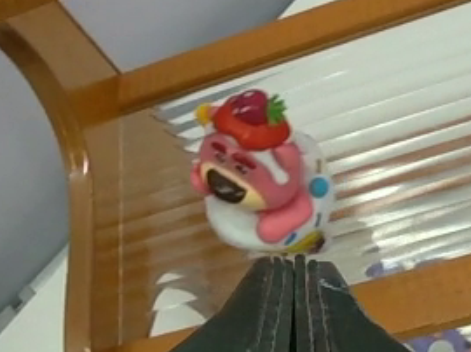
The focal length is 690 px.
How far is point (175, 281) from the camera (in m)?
0.248
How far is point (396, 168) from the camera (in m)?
0.244
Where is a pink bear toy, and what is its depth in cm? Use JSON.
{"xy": [259, 182], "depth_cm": 18.4}
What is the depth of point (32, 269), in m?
0.514
